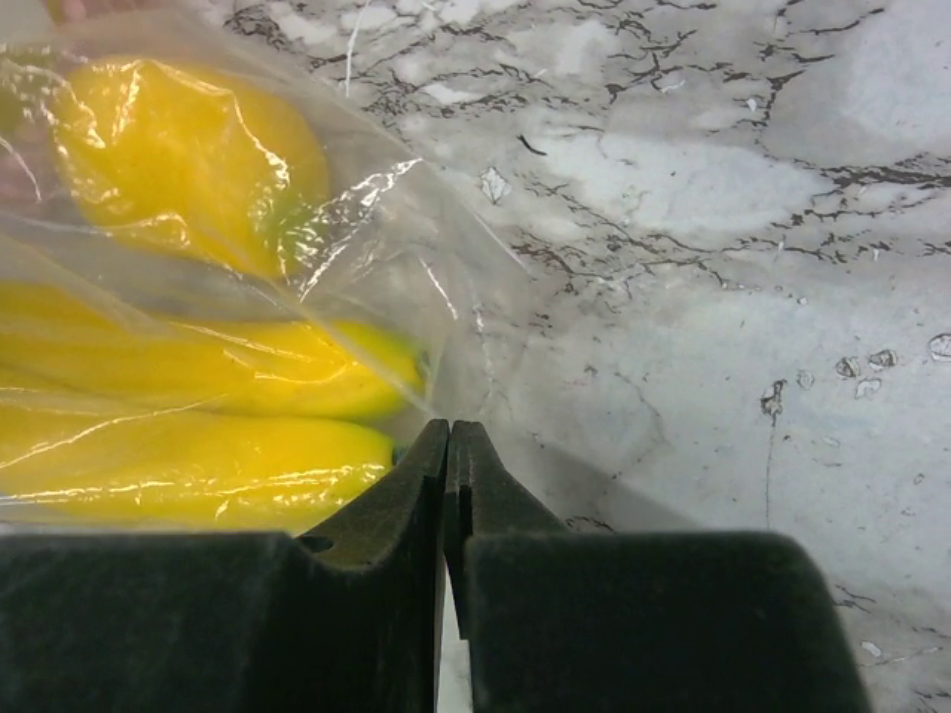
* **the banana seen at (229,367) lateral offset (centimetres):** 7 to the left
